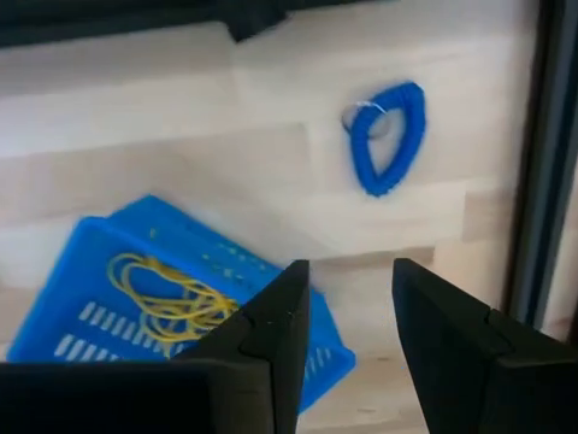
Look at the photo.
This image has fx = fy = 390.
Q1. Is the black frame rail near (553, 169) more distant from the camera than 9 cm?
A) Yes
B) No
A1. A

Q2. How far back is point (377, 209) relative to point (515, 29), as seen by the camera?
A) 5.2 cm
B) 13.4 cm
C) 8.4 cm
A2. A

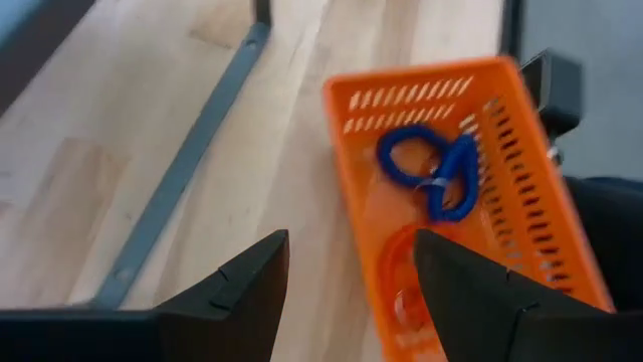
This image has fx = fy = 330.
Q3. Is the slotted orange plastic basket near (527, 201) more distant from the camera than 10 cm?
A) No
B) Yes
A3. B

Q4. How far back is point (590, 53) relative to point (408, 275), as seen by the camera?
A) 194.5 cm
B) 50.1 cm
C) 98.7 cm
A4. C

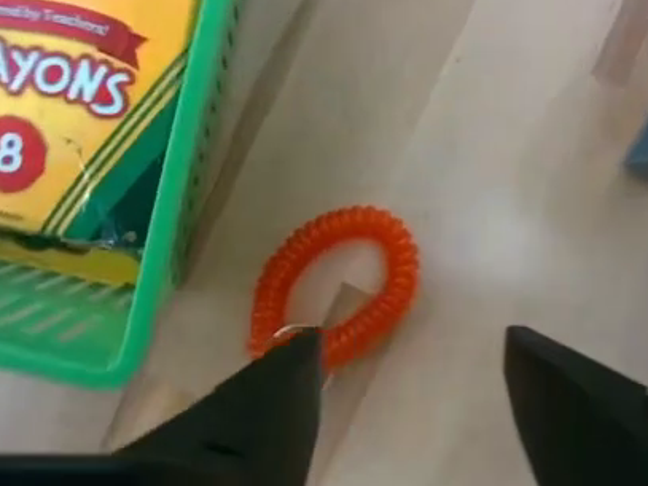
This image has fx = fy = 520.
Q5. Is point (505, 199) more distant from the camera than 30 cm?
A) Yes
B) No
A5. B

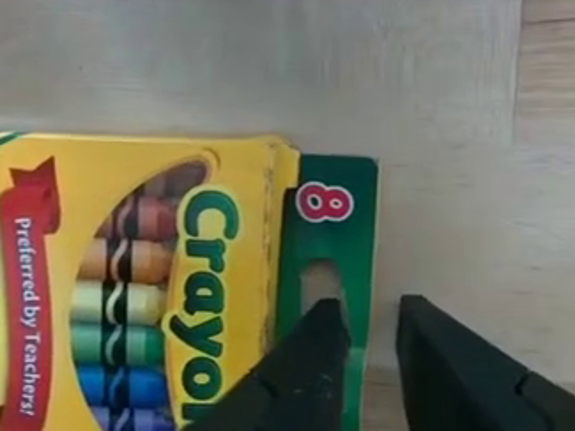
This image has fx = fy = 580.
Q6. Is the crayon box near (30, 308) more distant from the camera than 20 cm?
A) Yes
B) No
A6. B

